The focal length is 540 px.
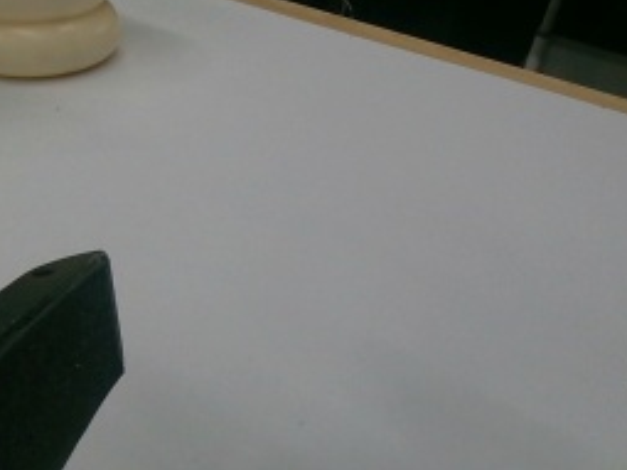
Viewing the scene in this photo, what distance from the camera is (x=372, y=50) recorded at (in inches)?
16.36

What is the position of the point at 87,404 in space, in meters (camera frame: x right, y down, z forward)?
(-0.033, 0.025, 0.079)

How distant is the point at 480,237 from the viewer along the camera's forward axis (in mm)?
242

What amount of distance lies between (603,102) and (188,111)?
0.335m

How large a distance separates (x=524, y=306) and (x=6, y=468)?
190 millimetres

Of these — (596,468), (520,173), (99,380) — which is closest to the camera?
(99,380)

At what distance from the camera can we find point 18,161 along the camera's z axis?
0.844 feet

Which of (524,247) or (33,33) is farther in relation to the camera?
(33,33)

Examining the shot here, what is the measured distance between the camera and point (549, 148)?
0.315 metres

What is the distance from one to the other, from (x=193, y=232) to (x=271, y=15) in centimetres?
29.4

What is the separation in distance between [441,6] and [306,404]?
167.5 cm

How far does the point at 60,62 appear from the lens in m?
0.322

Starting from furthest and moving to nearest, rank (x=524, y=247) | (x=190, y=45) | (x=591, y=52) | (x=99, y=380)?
(x=591, y=52) > (x=190, y=45) > (x=524, y=247) > (x=99, y=380)

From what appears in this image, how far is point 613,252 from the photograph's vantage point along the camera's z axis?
0.791 feet

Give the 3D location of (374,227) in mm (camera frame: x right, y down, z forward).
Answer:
(28, -3, 240)

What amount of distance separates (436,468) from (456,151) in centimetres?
19.5

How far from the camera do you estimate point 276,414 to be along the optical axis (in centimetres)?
16.3

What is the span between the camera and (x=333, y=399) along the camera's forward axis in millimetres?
168

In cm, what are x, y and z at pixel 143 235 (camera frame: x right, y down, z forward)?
(-6.9, 0.0, 22.3)

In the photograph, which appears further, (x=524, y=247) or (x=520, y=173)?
(x=520, y=173)

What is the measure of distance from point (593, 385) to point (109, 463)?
0.159 meters

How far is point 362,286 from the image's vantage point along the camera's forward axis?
0.210 meters

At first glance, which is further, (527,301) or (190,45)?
(190,45)
